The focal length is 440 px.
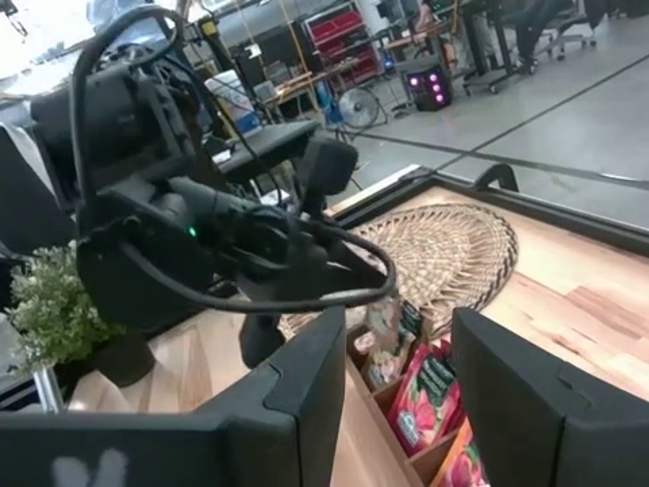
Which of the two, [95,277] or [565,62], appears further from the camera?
[565,62]

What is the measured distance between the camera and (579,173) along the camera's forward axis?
240.0 cm

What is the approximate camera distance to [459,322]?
9.7 centimetres

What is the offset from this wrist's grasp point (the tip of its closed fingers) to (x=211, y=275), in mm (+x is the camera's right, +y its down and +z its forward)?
(-79, -2, 132)

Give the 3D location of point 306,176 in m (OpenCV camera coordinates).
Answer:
(-0.013, -0.050, 0.332)

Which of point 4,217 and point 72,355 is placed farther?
point 4,217

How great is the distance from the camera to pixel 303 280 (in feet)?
0.919

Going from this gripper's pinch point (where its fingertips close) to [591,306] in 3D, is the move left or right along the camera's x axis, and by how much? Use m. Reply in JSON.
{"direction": "right", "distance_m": 0.245}

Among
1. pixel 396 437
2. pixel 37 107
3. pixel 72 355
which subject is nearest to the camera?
pixel 37 107

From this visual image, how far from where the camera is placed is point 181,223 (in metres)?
0.238

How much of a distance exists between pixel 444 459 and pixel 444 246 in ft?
1.195

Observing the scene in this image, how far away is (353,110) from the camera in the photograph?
517.3 cm

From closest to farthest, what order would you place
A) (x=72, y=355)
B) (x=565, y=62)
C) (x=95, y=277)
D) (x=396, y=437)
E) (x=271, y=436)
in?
(x=271, y=436), (x=95, y=277), (x=396, y=437), (x=72, y=355), (x=565, y=62)

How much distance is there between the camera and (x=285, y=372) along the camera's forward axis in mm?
72

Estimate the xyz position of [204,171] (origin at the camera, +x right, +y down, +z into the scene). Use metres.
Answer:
(-0.180, -0.110, 0.682)

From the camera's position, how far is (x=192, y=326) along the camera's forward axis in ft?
2.480

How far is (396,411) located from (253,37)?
482.7cm

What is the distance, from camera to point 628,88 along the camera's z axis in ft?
10.387

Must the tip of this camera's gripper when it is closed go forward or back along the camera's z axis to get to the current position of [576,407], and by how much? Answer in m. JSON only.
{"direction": "back", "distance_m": 0.051}

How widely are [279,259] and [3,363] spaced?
3654 millimetres

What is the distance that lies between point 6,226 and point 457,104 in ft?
14.820

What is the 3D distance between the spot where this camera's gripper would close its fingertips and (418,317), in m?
0.299

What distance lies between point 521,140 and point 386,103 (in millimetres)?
2444

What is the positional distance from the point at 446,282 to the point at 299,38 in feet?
15.396

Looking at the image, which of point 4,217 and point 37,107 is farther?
point 4,217

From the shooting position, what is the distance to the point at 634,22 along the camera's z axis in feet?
15.139

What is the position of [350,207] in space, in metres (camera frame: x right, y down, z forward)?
(0.055, -0.072, 0.887)
